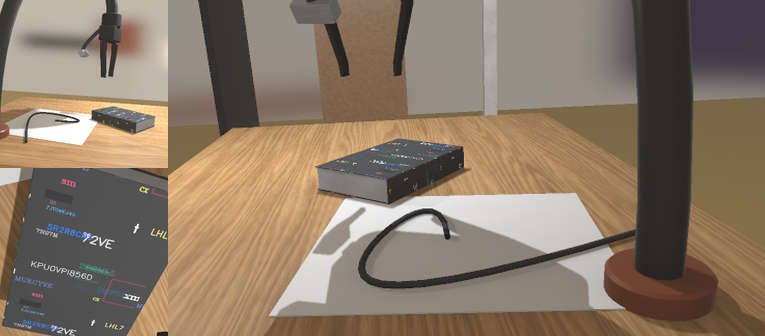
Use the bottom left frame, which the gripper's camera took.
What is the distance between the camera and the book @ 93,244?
about 23.4 cm
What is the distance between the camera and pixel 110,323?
about 29.1 cm
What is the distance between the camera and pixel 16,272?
about 25.4 cm
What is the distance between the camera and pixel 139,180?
about 21.2 cm
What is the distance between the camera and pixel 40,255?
about 24.2 cm
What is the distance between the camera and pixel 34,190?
about 20.7 cm
